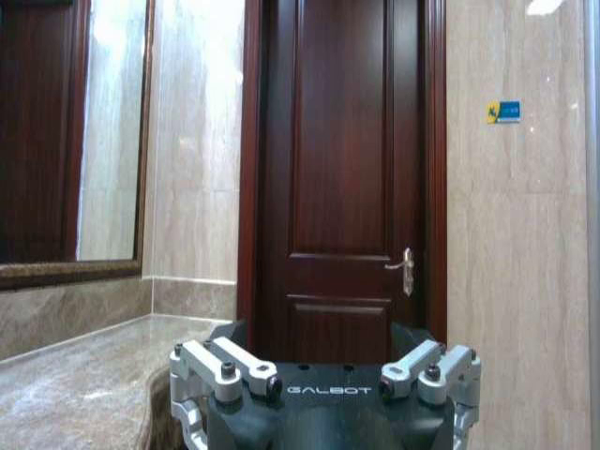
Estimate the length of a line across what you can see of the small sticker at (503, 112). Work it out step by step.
Physical span: about 12.2 cm
Endpoints: (487, 112), (520, 112)
Span in the image = 520 - 487 = 33 px
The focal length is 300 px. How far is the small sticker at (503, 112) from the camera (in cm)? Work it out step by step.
Depth = focal length * physical span / span in the image = 300 * 12.2 / 33 = 110.9 cm
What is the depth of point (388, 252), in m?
1.278
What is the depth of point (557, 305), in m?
1.113
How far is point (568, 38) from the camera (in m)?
1.175
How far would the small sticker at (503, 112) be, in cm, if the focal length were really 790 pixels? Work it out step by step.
Depth = focal length * physical span / span in the image = 790 * 12.2 / 33 = 292.1 cm
